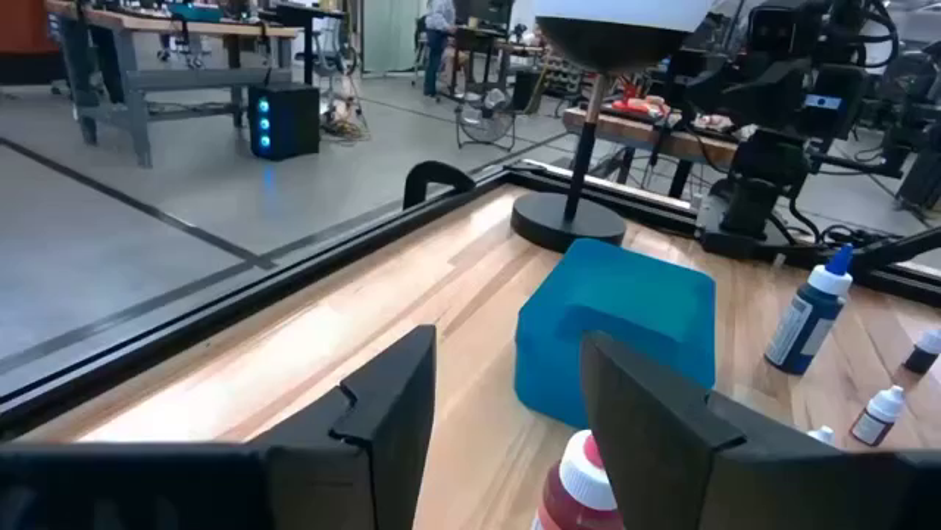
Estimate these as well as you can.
The arm's lateral step to align the jaws with the blue bottle at 818,302 is 0.271 m to the right.
The blue bottle at 818,302 lies at roughly 0.387 m from the camera.
